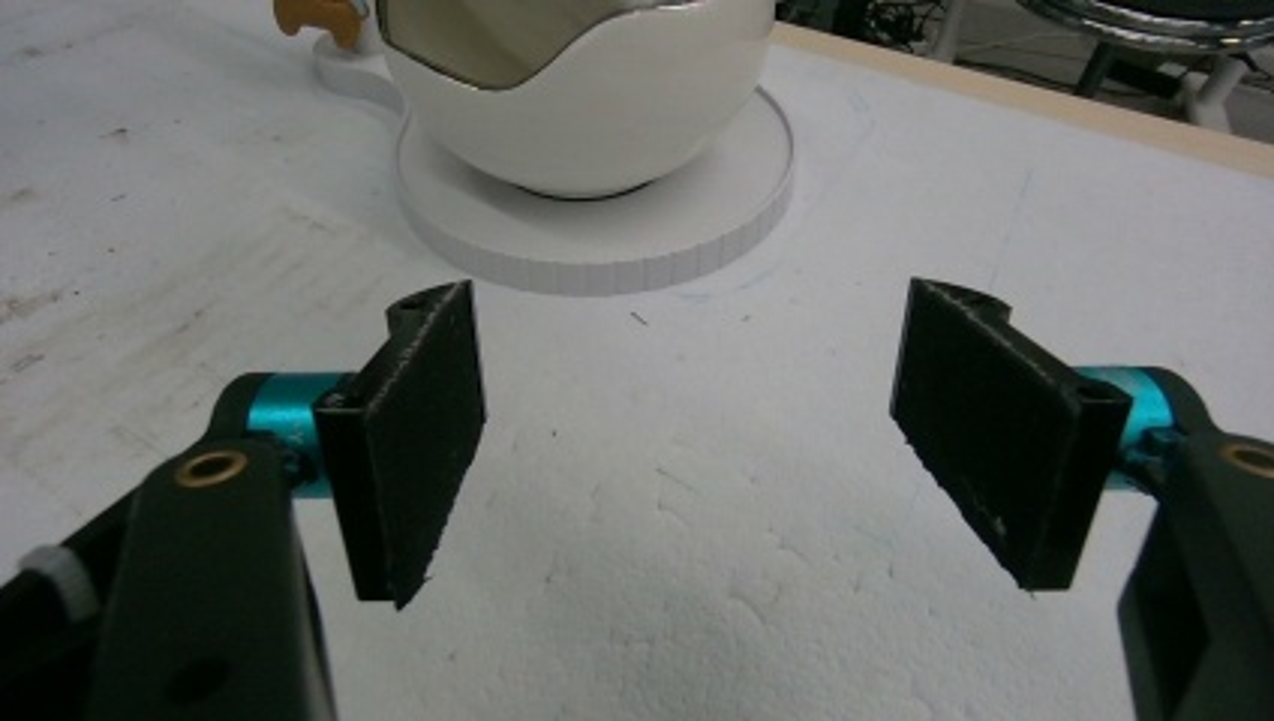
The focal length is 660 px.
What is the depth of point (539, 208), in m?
0.242
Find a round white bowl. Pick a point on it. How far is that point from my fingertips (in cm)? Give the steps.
Where the fingertips would meet: at (688, 397), depth ≈ 11.2 cm
Round white bowl: at (587, 127), depth ≈ 19.5 cm
Forward = object depth - fingertip depth = 19.5 - 11.2 = 8.3 cm
Right of the fingertips ≈ -2.3 cm
Down from the fingertips ≈ -7.6 cm
Distance = √(forward² + right² + down²) = √(8.3² + (-2.3)² + (-7.6)²) = 11.5 cm
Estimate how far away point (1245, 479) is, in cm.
6.6
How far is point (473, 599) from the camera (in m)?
0.162
